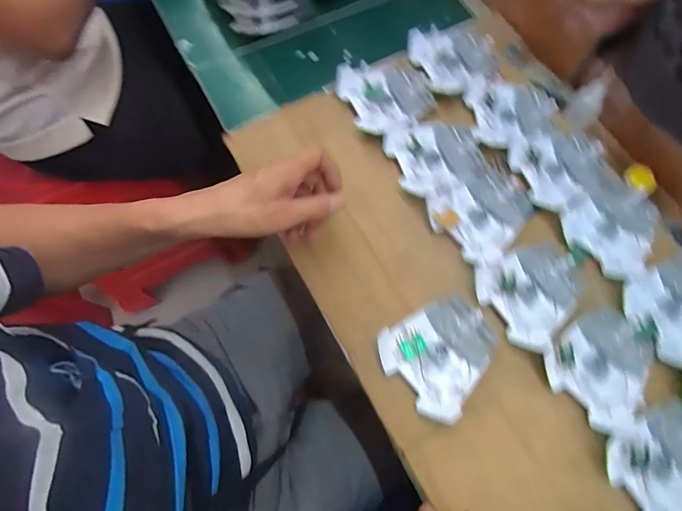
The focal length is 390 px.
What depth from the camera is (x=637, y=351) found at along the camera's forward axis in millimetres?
376

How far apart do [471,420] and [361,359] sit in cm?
12.5

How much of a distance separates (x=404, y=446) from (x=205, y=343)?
29.7 centimetres

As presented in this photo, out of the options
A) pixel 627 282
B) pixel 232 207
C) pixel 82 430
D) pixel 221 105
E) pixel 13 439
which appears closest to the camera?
pixel 13 439

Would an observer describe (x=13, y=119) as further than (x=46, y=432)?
Yes

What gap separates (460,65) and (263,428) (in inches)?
21.02

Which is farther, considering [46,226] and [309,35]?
[309,35]

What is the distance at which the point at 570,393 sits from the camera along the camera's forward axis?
0.365 metres

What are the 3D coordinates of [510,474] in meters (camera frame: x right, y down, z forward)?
(0.170, 0.218, 0.376)

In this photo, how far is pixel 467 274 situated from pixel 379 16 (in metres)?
0.423

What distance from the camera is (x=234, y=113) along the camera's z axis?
53.4 cm

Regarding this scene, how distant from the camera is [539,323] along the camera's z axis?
0.383 metres

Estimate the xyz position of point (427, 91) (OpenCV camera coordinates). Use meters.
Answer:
(0.113, -0.213, 0.500)

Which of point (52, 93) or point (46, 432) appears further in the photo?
point (52, 93)

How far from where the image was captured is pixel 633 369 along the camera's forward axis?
0.370 meters

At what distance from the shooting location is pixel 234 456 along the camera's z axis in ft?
1.436

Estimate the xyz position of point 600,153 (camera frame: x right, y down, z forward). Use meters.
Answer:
(0.317, -0.125, 0.450)

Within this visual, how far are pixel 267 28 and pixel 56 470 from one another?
0.528 m

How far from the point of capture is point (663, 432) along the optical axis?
13.88 inches

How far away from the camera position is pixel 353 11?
58.2cm

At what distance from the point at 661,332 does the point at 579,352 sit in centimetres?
9.0

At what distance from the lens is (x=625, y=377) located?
14.49 inches

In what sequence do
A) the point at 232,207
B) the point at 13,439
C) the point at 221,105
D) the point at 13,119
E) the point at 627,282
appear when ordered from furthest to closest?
1. the point at 13,119
2. the point at 221,105
3. the point at 627,282
4. the point at 232,207
5. the point at 13,439
